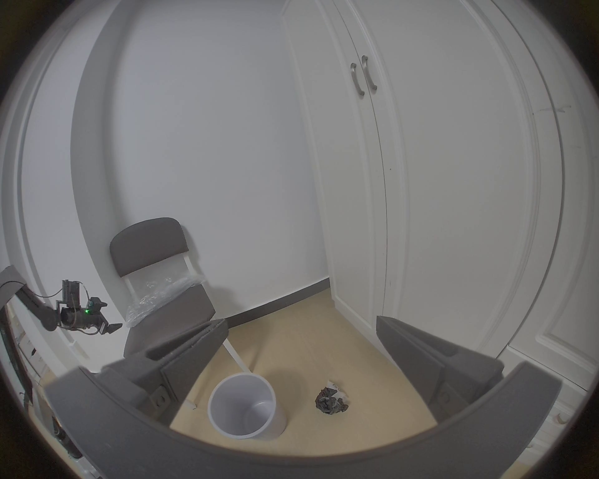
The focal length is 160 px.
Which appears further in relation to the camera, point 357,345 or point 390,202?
point 357,345

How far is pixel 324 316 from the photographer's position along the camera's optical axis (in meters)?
0.949

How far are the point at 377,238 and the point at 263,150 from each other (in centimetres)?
72.7

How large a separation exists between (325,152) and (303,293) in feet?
2.984

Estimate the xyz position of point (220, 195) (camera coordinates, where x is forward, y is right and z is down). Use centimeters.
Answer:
(77.3, -41.3, -23.2)

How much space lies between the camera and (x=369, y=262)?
0.550m

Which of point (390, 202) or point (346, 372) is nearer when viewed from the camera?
point (390, 202)

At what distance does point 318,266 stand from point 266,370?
2.347 feet

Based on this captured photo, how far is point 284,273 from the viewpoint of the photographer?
3.382ft

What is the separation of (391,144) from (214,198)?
0.796 metres

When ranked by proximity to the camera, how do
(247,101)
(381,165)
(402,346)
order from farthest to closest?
(247,101) > (381,165) > (402,346)

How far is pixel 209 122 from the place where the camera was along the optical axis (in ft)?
2.134

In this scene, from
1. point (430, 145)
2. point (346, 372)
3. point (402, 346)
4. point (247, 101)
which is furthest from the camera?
point (247, 101)

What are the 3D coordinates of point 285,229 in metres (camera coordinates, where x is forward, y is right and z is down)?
(0.964, -0.080, -0.065)

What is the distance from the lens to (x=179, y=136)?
23.98 inches

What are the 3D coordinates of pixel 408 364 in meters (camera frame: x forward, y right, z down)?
(0.055, 0.051, 0.058)

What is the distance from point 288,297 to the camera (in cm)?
108.2

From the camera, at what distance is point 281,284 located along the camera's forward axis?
1.043 meters

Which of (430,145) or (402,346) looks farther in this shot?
(430,145)

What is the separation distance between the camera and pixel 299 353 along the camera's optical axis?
0.730 m

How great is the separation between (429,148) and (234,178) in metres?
0.819

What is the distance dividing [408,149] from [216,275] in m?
1.009

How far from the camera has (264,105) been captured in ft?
2.382
